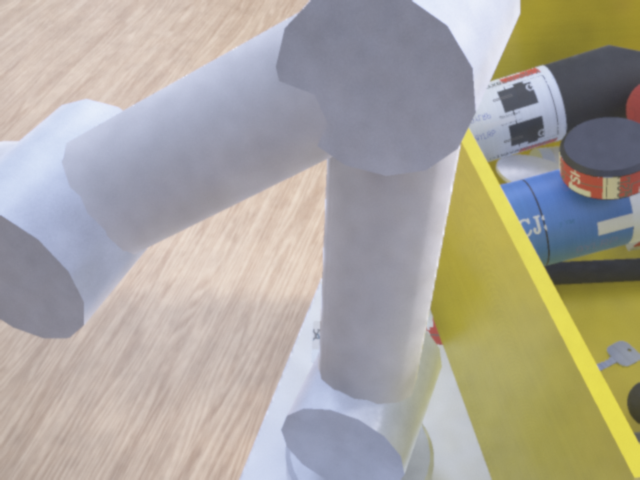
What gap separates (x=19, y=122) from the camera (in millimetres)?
2305

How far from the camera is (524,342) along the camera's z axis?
550 millimetres

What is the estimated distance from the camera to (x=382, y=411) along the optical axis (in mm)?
528

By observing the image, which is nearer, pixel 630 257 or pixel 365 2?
pixel 365 2

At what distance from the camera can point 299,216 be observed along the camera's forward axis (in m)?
2.005

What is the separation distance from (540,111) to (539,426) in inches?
16.41

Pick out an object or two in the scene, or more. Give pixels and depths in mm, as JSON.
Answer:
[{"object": "key", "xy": [620, 356], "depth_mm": 748}]

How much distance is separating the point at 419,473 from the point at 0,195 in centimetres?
40.1

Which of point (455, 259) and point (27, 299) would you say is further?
point (455, 259)

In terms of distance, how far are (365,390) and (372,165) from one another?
20.4cm

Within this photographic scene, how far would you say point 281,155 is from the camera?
0.378 meters

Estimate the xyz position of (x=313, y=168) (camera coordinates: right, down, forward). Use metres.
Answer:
(-0.018, -0.203, 2.158)

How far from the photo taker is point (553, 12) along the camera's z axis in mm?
884

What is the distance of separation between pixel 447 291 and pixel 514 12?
0.379 meters

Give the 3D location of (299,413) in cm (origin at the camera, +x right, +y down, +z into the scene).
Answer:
(-1.5, 12.3, 53.9)

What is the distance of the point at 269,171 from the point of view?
386mm

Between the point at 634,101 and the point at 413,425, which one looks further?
the point at 634,101

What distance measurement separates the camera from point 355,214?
1.377 ft
